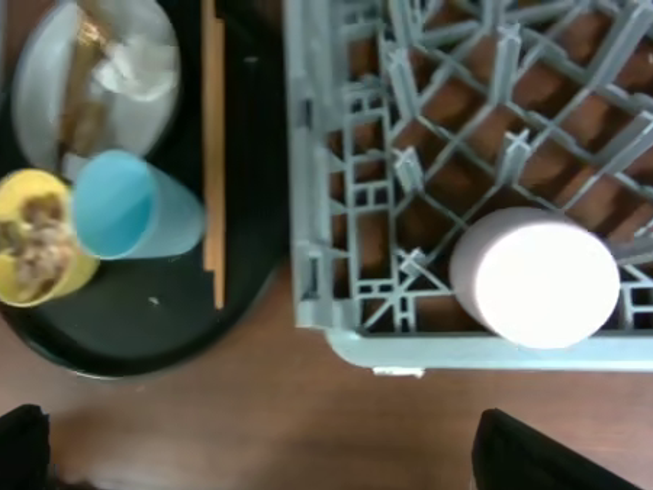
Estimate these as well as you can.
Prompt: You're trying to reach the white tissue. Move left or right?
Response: Left.

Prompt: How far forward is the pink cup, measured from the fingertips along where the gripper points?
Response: 112 mm.

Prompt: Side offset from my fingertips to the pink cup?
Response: Right 118 mm.

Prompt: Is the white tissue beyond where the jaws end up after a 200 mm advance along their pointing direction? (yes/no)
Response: Yes.

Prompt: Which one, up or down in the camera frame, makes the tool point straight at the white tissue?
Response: Up.

